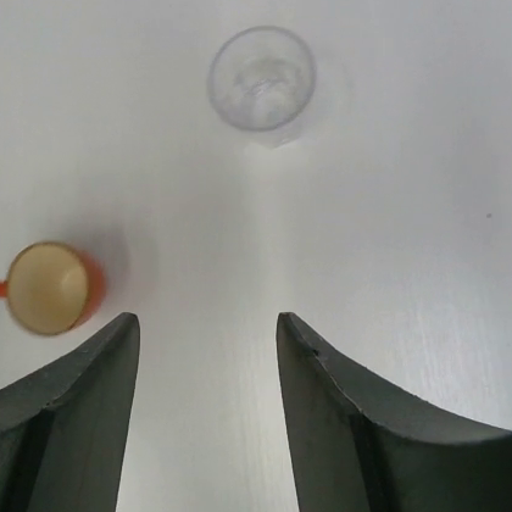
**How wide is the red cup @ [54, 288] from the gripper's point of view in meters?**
Roughly 0.07 m

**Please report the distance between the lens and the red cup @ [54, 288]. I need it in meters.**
Roughly 0.33 m

